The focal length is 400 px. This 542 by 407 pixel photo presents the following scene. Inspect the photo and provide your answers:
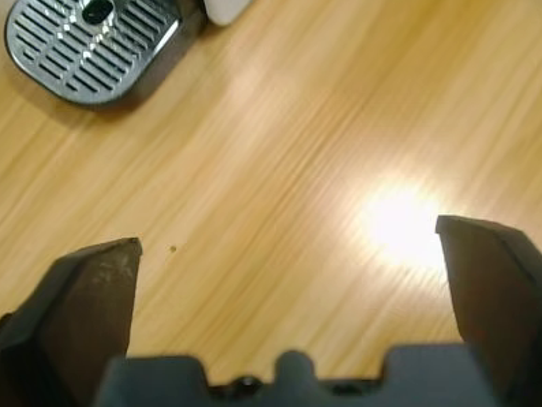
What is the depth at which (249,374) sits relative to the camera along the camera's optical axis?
0.23 m

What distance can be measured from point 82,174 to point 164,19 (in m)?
0.10

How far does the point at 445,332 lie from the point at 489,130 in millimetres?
131

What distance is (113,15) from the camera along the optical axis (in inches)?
9.86

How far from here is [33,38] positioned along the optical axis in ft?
0.81

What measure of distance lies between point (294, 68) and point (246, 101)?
37mm

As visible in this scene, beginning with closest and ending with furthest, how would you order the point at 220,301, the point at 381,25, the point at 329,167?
the point at 220,301
the point at 329,167
the point at 381,25

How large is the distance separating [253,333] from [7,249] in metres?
0.15

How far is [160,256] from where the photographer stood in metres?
0.24

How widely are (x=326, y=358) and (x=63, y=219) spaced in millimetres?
178

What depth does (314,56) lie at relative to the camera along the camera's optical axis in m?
0.27

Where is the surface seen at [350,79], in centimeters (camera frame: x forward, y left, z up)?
(27.0, -5.0, 7.7)

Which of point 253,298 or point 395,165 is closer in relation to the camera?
point 253,298

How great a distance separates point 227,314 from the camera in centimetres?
23.5

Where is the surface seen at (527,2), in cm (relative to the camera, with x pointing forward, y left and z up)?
(28.4, -17.0, 13.2)

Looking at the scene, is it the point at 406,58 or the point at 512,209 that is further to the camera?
the point at 406,58

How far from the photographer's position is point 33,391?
0.07 meters

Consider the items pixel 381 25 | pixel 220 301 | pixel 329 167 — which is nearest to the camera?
pixel 220 301

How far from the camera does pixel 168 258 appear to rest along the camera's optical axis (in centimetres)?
24.3

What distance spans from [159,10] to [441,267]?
0.22m

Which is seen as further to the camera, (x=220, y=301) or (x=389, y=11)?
(x=389, y=11)

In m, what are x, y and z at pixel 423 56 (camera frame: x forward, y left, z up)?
(0.275, -0.098, 0.093)

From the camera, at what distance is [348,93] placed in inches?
10.56
